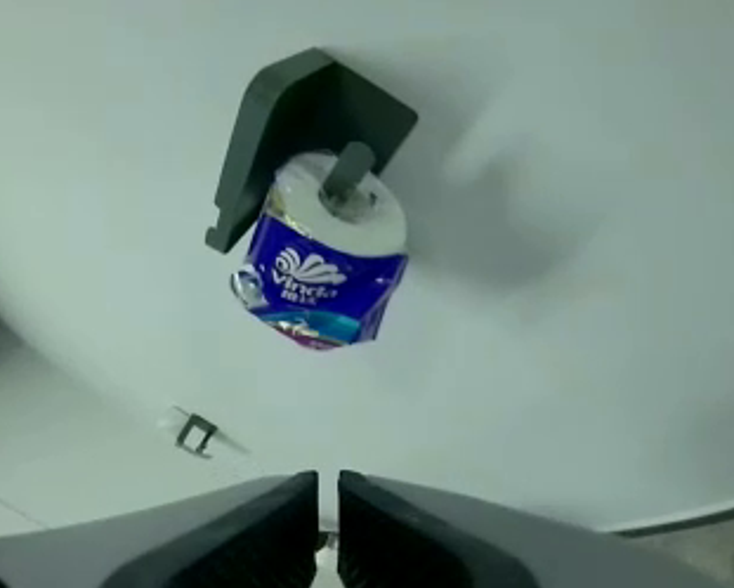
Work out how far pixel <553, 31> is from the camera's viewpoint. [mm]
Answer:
about 187 mm
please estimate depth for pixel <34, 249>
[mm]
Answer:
about 666 mm
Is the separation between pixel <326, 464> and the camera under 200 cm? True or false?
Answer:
true
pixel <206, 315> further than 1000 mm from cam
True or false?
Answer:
false
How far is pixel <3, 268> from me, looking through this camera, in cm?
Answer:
about 88.9 cm
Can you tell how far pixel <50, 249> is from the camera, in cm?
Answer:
about 62.8 cm
